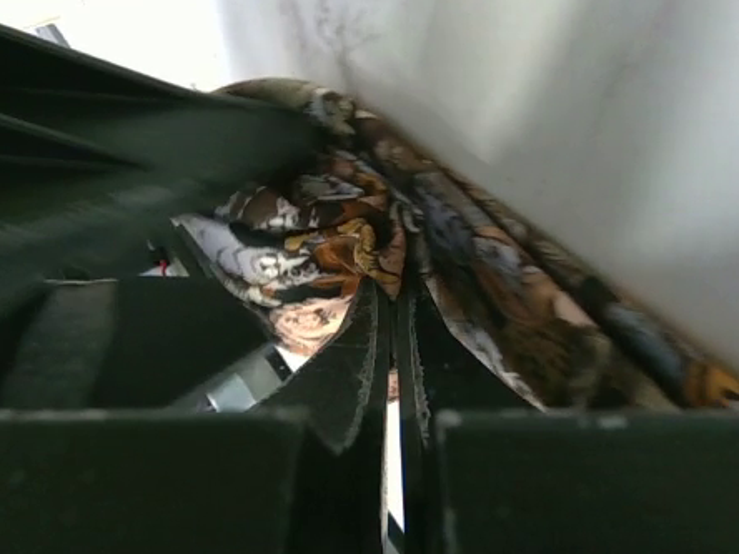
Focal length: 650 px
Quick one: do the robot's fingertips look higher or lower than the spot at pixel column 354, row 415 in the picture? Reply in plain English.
In the picture, the robot's fingertips appear higher than the spot at pixel column 354, row 415.
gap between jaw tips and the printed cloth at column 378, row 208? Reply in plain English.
Distance from the fingertips to the printed cloth: 1.0 inches.
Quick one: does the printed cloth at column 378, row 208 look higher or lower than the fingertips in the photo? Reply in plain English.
In the photo, the printed cloth at column 378, row 208 appears higher than the fingertips.
